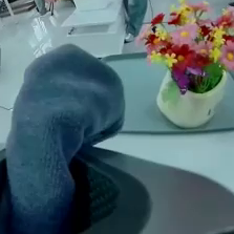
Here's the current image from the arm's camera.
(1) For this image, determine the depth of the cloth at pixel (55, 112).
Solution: That's 0.08 meters.
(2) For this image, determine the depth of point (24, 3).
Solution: That's 2.81 meters.
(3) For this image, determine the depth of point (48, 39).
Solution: That's 1.89 meters.
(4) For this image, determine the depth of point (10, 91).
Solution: That's 1.34 meters.
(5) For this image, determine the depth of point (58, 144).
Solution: That's 0.08 meters.
